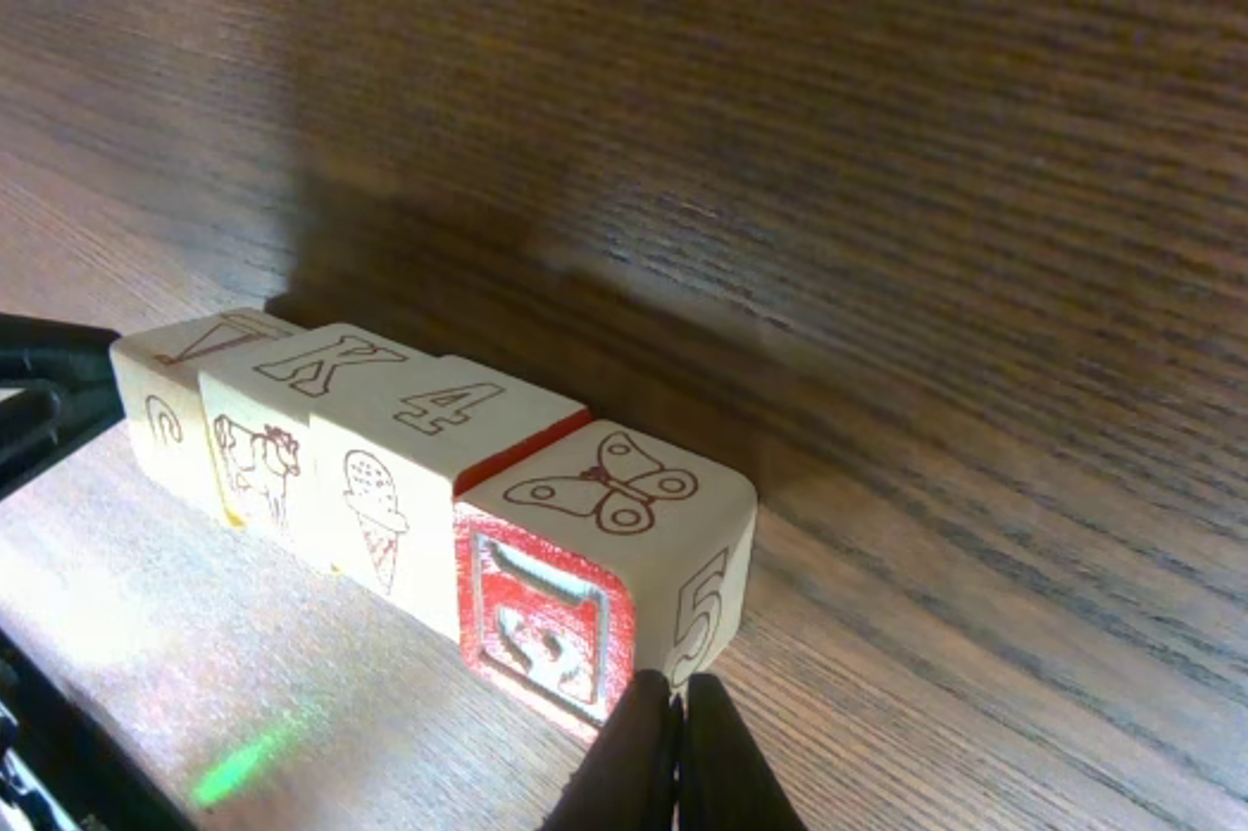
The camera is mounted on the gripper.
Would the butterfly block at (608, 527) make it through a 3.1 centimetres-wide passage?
no

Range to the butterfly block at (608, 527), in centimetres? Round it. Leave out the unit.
10

